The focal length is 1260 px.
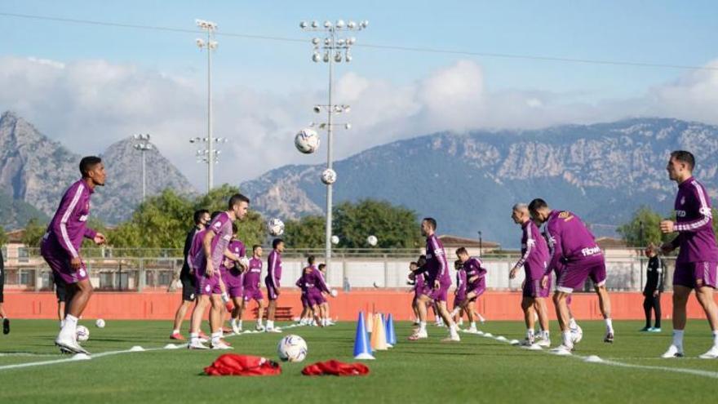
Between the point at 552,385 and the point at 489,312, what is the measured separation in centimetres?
3723

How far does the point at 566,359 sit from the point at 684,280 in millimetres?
1599

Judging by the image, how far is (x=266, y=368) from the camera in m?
11.0

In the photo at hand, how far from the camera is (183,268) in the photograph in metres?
22.2

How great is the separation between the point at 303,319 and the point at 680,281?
887 inches

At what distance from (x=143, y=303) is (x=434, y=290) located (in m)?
26.6

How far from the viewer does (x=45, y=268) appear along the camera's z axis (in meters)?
54.4

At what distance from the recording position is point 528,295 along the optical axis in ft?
64.0

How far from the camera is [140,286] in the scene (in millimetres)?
48750

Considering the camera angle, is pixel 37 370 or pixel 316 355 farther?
pixel 316 355

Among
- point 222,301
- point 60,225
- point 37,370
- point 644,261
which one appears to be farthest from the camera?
point 644,261

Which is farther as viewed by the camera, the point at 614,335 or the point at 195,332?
the point at 614,335

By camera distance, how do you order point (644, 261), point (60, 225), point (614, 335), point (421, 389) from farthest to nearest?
point (644, 261) → point (614, 335) → point (60, 225) → point (421, 389)

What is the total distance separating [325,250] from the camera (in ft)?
230

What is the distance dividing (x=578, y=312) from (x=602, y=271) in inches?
1167

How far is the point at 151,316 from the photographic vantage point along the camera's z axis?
45969 mm

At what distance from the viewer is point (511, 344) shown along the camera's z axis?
67.7 feet

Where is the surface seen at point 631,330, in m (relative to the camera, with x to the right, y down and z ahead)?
(6.74, 3.16, 31.08)

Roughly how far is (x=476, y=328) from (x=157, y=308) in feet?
64.0

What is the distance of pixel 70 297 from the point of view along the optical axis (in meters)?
14.9

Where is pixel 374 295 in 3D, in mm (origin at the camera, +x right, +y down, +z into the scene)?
(563, 3500, 46938)

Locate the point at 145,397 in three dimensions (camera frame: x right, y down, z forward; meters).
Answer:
(-1.55, 1.41, 9.12)

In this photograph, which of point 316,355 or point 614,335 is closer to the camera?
point 316,355
